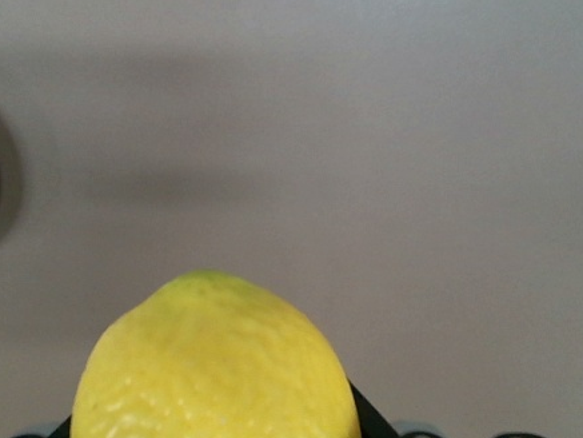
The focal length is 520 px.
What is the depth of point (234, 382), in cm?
11.6
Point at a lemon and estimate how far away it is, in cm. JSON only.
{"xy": [215, 405], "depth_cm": 11.3}
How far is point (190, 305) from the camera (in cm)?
13.4
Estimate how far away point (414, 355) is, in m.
0.53
